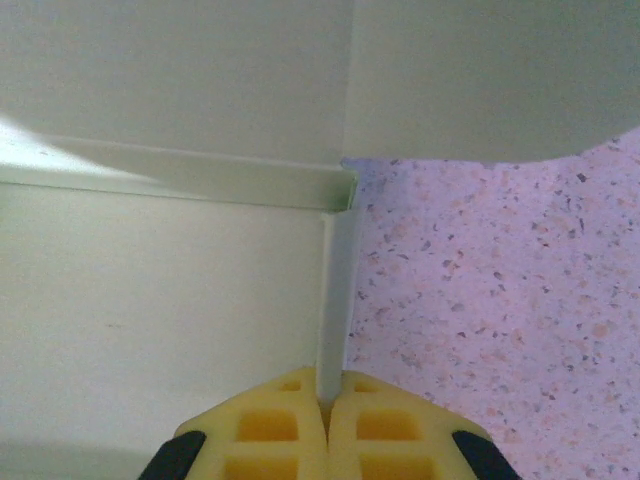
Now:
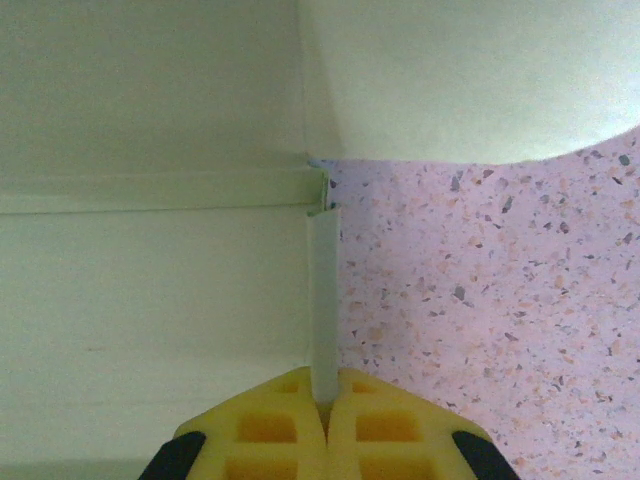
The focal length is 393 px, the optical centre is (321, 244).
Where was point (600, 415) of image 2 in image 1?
out of view
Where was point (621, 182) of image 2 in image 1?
out of view
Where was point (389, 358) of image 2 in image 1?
[609, 358]
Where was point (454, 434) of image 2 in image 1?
on the gripper
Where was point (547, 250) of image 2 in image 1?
out of view
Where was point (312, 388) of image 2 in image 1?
on the gripper
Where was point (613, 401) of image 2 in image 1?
out of view
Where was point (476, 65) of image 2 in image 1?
out of view
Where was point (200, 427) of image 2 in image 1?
on the gripper
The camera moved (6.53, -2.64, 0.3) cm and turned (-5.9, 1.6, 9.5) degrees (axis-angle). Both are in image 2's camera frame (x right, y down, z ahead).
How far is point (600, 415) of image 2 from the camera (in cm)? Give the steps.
Same point in image 1: out of view, so can't triangulate
Depth ≈ 11.9 cm
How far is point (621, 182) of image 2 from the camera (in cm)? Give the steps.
Same point in image 1: out of view, so can't triangulate
Depth ≈ 11.0 cm
